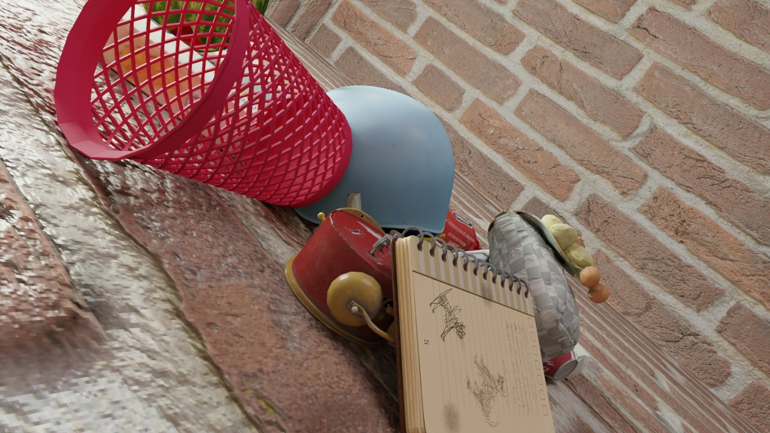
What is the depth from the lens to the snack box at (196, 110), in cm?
66.8
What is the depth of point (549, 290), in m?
0.61
